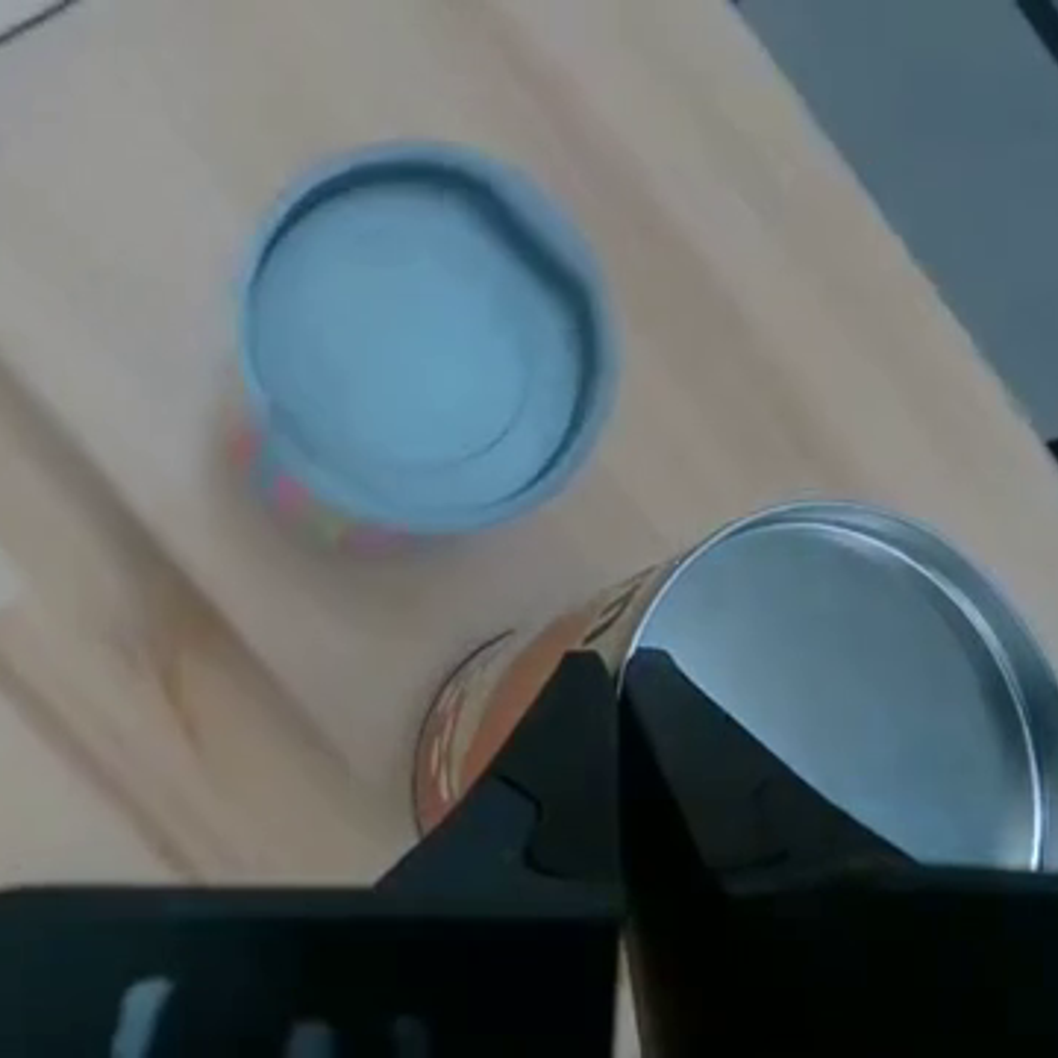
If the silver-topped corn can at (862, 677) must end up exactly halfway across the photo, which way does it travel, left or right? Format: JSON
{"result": "left"}
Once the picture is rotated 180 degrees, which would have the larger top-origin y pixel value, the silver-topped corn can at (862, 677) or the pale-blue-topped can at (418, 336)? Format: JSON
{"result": "the pale-blue-topped can"}
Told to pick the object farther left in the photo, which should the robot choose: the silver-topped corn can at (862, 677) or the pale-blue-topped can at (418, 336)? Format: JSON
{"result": "the pale-blue-topped can"}
